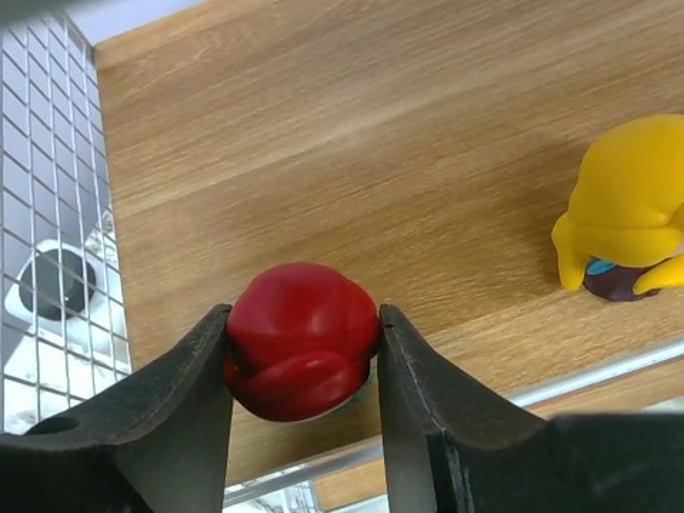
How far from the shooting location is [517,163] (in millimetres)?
179

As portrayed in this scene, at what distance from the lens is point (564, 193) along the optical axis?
17.2 cm

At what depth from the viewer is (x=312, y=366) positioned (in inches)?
4.61

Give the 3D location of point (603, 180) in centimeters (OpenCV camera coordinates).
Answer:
(5.7, -1.7, 12.4)

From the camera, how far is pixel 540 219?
0.17 metres

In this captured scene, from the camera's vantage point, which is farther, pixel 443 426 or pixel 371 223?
pixel 371 223

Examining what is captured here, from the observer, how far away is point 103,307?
281 millimetres

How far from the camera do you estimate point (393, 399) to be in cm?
9.2

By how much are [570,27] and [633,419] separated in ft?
0.64

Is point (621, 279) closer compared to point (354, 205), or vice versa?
point (621, 279)

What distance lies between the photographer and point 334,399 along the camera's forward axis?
0.12 m

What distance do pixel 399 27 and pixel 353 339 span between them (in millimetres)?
136

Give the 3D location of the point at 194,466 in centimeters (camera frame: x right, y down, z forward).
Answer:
(-2.4, 3.4, 9.0)

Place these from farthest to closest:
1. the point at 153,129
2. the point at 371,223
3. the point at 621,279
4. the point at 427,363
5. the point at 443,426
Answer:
the point at 153,129
the point at 371,223
the point at 621,279
the point at 427,363
the point at 443,426

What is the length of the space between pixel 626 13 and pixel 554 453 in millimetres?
203

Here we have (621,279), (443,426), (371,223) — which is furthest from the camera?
(371,223)

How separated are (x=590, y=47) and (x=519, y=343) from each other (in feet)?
0.35

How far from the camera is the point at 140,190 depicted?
201 mm

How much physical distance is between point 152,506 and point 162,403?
0.056 ft

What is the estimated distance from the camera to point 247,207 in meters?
0.19

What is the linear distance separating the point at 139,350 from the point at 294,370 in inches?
3.23

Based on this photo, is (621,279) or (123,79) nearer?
(621,279)

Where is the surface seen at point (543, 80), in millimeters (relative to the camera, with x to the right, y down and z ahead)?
(68, -59, 188)
